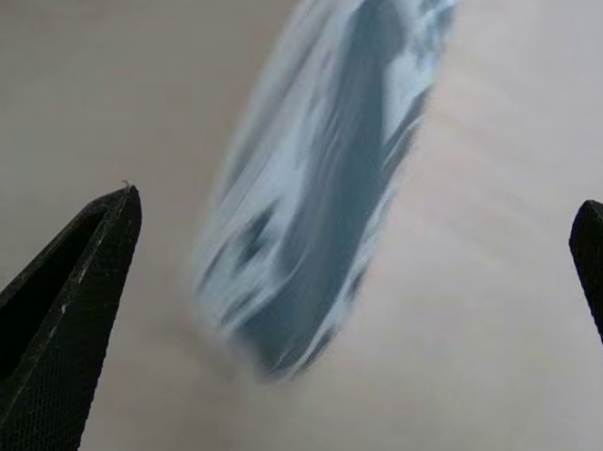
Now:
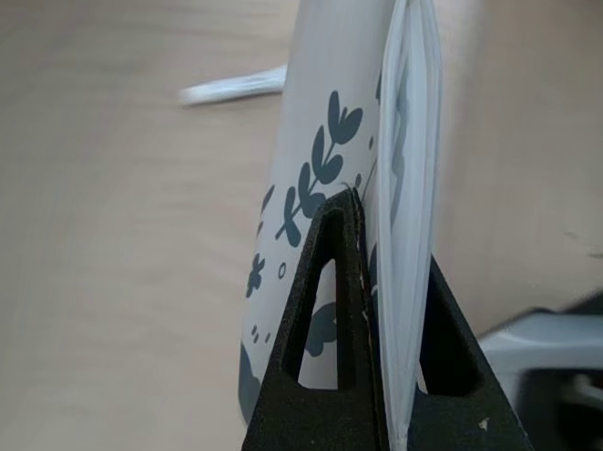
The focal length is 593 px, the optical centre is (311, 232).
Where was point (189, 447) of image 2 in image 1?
[417, 292]
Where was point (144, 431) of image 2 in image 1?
[359, 262]
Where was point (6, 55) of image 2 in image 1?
out of view
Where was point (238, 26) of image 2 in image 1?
out of view
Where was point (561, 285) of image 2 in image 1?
out of view
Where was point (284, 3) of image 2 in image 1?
out of view
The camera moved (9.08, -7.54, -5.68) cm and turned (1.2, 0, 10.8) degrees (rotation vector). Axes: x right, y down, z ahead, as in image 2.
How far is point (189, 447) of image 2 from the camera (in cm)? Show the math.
Same point in image 1: (417, 292)
Lens distortion: small
Corrected for the turn = (417, 292) rotated by (-1.2, 0, -10.8) degrees = (428, 284)
Disparity in x = 428 − 189 = 239 px
Pixels from centre = 428 − 311 = 117 px
Depth = (focal length × move right − pixels from centre × move ahead) ÷ disparity = (593 × 9.08 − 117 × (-5.68)) ÷ 239 = (5384.44 − (-664.56)) ÷ 239 = 6049 ÷ 239 = 25.3 cm
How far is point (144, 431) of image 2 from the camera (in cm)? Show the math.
Same point in image 1: (359, 262)
Lens distortion: small
Corrected for the turn = (359, 262) rotated by (-1.2, 0, -10.8) degrees = (365, 265)
Disparity in x = 365 − 144 = 221 px
Pixels from centre = 365 − 311 = 54 px
Depth = (focal length × move right − pixels from centre × move ahead) ÷ disparity = (593 × 9.08 − 54 × (-5.68)) ÷ 221 = (5384.44 − (-306.72)) ÷ 221 = 5691.16 ÷ 221 = 25.8 cm
